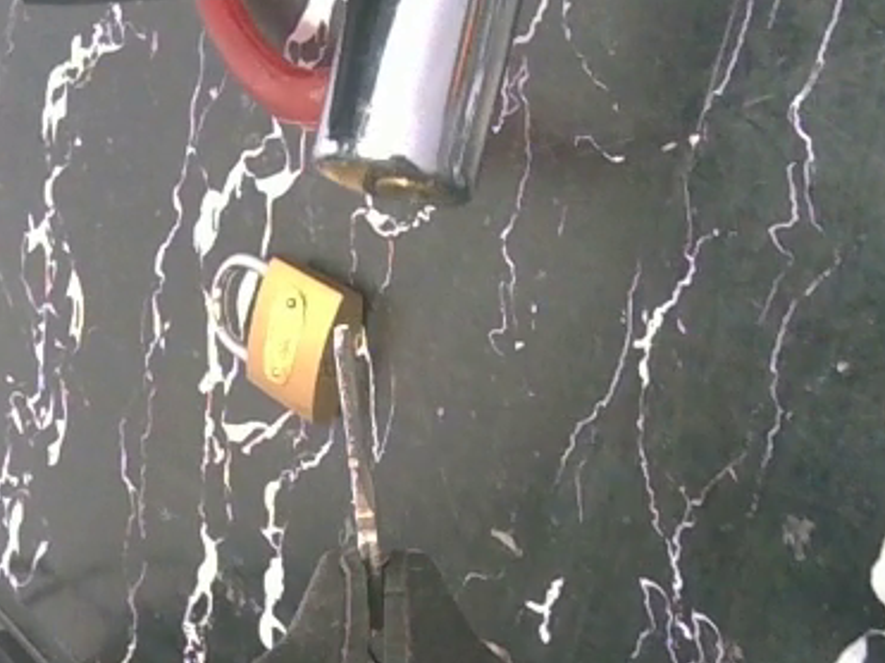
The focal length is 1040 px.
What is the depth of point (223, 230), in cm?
31.2
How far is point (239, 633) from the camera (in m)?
0.325
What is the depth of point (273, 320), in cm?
28.0
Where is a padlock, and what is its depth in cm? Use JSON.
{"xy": [292, 335], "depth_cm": 27.4}
